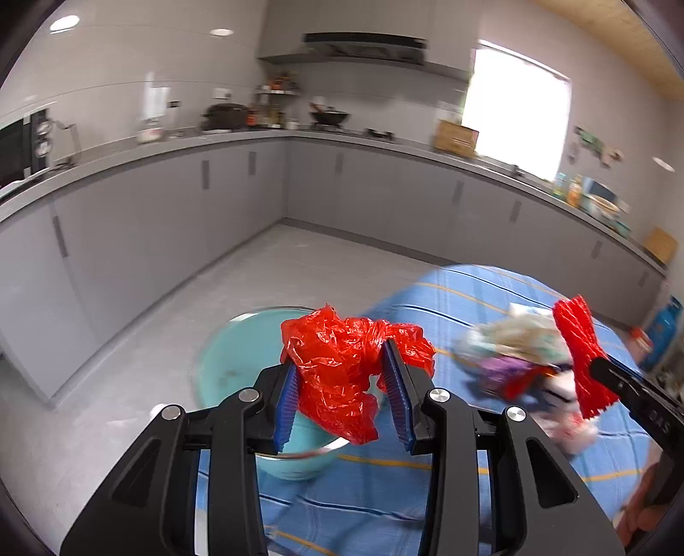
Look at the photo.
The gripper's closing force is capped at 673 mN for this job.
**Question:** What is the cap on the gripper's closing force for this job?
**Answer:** The closing force is capped at 673 mN.

**Question:** Which is the far one, the spot at <388, 486> or the red bag at <342, 372>?
**Answer:** the spot at <388, 486>

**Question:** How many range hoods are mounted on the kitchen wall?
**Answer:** There is one range hood.

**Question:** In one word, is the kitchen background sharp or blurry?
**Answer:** Blurry

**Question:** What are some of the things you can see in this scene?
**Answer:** I can see grey cabinets, a range hood, a wok, a bright window, a cutting board, a round bin, plastic bags and a blue cloth with lines on it.

